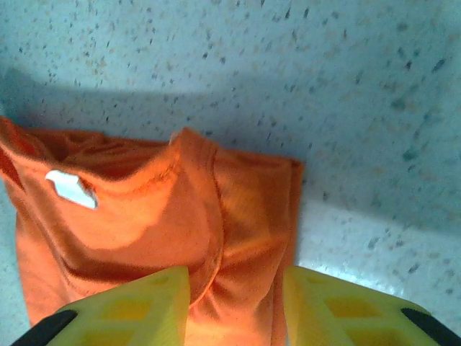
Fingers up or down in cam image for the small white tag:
Up.
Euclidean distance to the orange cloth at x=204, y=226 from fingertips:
0.028 metres.
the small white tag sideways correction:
Left: 0.075 metres.
